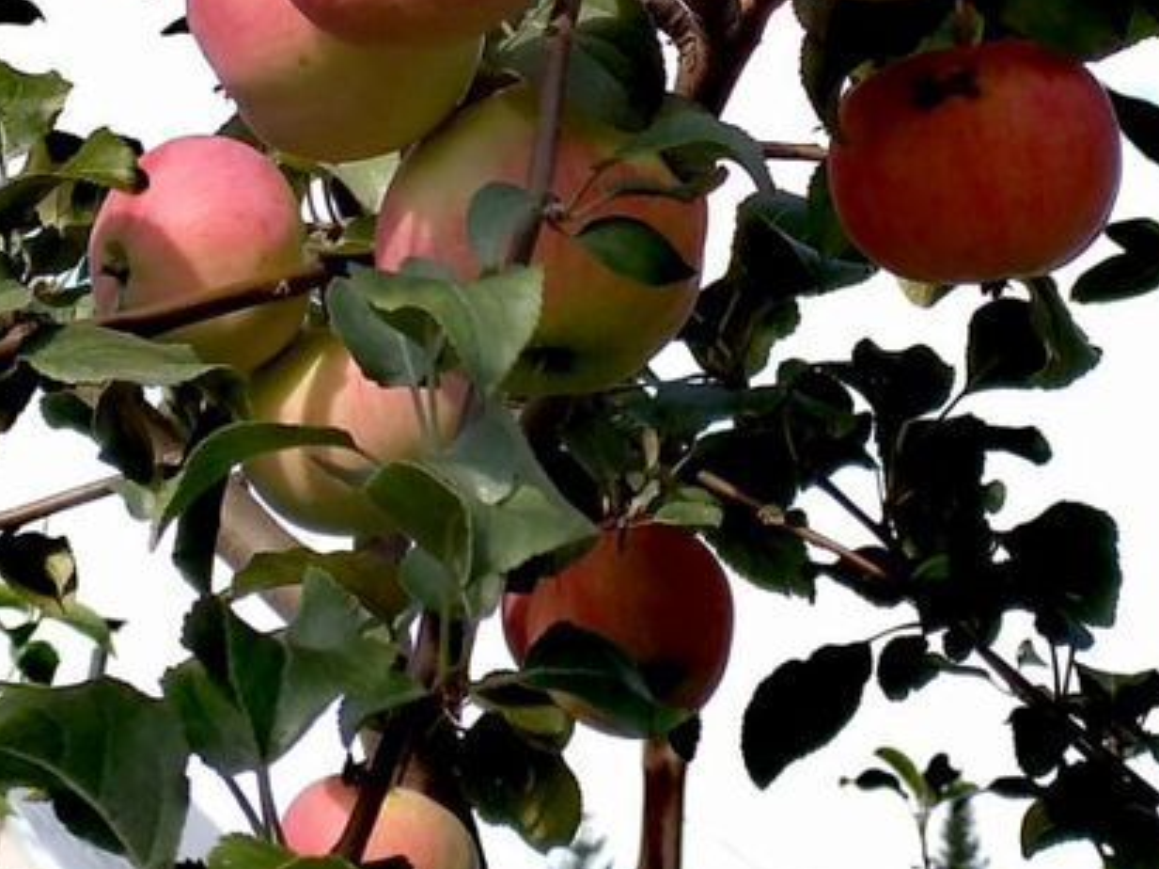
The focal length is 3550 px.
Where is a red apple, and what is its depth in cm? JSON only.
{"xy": [573, 275], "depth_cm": 82.0}
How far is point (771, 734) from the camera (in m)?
0.952
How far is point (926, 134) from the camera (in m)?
0.853
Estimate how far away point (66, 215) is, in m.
0.925
